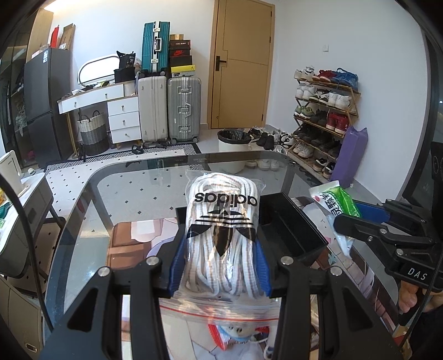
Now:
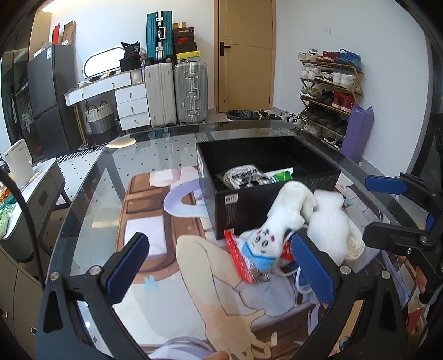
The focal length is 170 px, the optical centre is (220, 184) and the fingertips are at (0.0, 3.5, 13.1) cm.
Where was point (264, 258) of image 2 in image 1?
[240, 338]
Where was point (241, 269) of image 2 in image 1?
[216, 339]
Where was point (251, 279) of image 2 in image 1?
[226, 346]
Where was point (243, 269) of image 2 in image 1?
[219, 340]
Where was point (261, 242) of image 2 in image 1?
[235, 328]
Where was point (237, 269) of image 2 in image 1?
[213, 338]
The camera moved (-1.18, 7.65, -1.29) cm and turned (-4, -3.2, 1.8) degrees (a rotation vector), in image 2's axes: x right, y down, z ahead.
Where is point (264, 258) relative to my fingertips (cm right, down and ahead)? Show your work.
Match in image 1: (240, 338)
Lens distortion: too large to triangulate
Depth ≈ 13.0 cm
Right of the camera ≈ 3.7 cm
Down from the camera ≈ 6.3 cm
From the fingertips = (right, down, depth) − fingertips = (3.7, 6.3, 13.0) − (0.0, 3.5, 13.1) = (3.7, 2.8, -0.1) cm
Between the fingers? no
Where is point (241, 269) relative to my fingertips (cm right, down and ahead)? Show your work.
Match in image 1: (216, 339)
Lens distortion: too large to triangulate
Depth ≈ 15.2 cm
Right of the camera ≈ 2.0 cm
Down from the camera ≈ 8.4 cm
From the fingertips = (right, down, depth) − fingertips = (2.0, 8.4, 15.2) − (0.0, 3.5, 13.1) = (2.0, 4.9, 2.1) cm
Between the fingers? no
